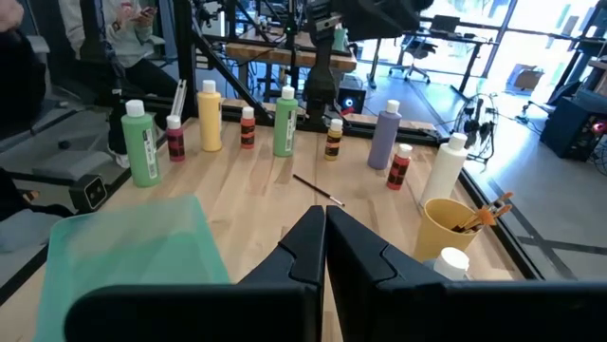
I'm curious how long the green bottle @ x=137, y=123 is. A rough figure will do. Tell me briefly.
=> Best guess, 17 cm.
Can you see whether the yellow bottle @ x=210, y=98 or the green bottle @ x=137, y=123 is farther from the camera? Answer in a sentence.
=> My answer is the yellow bottle.
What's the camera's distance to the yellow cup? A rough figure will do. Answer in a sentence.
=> Its depth is about 48 cm.
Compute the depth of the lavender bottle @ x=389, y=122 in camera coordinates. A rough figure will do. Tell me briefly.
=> Roughly 68 cm.
